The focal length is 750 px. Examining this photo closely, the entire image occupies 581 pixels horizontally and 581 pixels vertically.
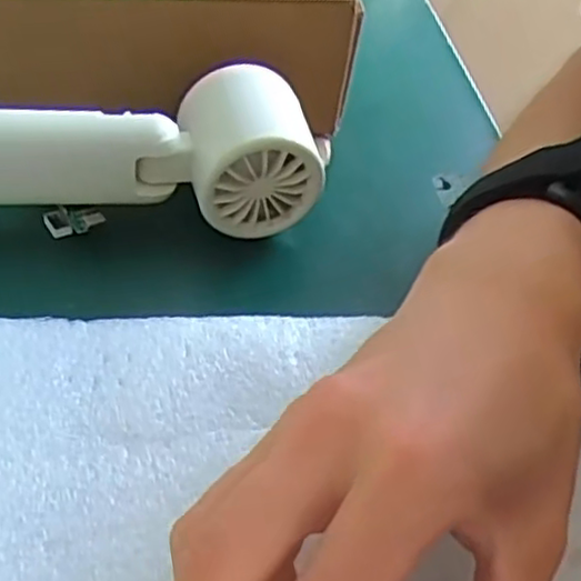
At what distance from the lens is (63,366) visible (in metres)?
0.261

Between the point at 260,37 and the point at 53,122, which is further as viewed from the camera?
the point at 260,37

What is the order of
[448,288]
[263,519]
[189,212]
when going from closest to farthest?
[263,519] → [448,288] → [189,212]

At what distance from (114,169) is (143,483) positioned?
0.453 ft

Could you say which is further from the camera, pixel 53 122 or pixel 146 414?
pixel 53 122

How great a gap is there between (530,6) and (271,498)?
80.4 cm

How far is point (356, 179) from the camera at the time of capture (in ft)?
1.236

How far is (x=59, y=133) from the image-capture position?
29.7 centimetres

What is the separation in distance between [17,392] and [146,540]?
7.1cm

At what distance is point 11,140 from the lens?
0.293 meters

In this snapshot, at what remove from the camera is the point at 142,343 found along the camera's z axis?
0.274 metres

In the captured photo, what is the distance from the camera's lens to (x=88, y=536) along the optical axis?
0.722 ft

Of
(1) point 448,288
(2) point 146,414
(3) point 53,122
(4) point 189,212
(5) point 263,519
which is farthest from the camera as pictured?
(4) point 189,212

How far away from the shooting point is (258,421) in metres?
0.257

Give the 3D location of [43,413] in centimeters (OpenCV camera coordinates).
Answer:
(-8.4, 4.2, 24.7)

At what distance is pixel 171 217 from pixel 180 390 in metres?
0.097

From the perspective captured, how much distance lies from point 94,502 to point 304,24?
0.786 feet

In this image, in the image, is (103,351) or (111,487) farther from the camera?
(103,351)

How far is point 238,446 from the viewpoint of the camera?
248mm

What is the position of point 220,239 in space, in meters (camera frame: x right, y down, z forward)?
(-0.031, -0.022, 0.332)

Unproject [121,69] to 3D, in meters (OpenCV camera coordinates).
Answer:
(-0.082, -0.106, 0.365)

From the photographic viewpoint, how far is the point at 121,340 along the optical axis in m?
0.274

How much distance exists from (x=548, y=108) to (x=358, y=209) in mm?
93
